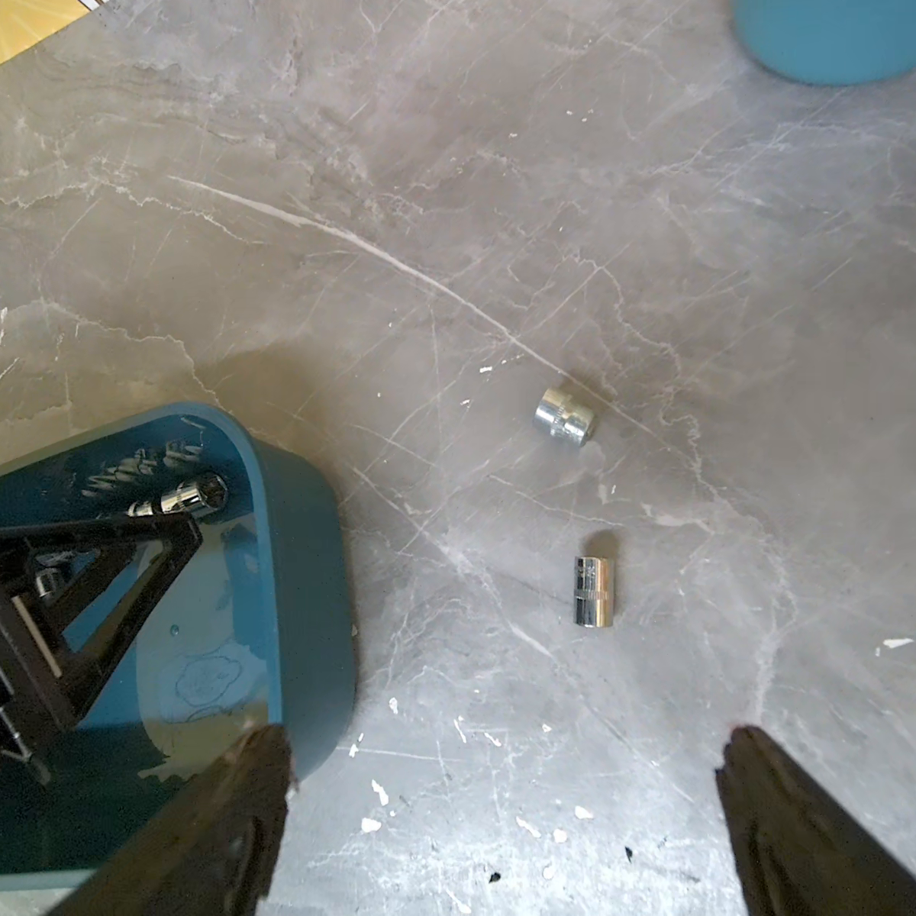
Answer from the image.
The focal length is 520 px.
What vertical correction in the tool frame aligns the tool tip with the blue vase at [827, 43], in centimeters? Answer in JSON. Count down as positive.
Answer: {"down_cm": -13.3}
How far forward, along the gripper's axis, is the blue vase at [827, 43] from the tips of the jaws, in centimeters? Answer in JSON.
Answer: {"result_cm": 18.1}
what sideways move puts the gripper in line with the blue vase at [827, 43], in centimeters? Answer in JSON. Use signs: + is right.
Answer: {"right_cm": 12.8}
